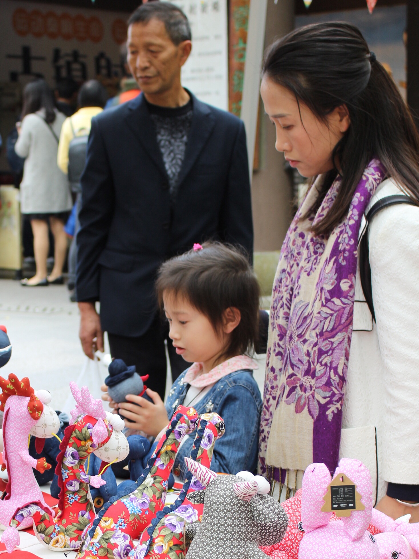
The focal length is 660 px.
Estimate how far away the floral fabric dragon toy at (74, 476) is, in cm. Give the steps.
Endpoints: (99, 399), (57, 550)
True size ≈ 28.6 cm
Size in the image = √((99 − 57)² + (550 − 399)²) = 157 px
Depth = focal length × true size ÷ size in the image = 660 × 28.6 ÷ 157 = 120.2 cm
